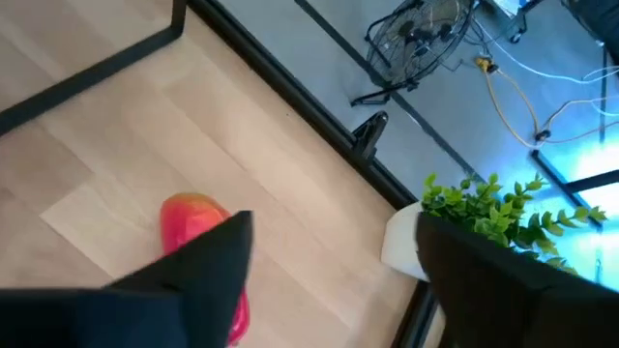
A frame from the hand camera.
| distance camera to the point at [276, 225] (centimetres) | 31 |
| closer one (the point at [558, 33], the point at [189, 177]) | point at [189, 177] |
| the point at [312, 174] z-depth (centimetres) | 35 |
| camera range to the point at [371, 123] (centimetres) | 38 |
